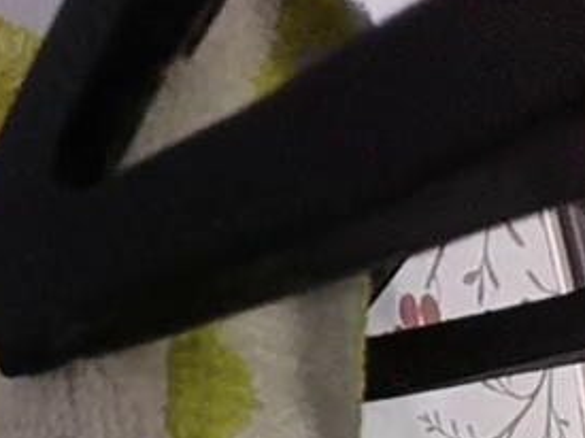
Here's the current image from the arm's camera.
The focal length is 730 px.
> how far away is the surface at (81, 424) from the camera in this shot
2.3 in
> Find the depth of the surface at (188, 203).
1.9 in
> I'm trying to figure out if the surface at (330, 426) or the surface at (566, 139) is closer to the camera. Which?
the surface at (566, 139)
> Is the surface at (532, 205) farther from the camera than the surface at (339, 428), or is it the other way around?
the surface at (339, 428)
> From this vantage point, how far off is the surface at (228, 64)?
2.8 in
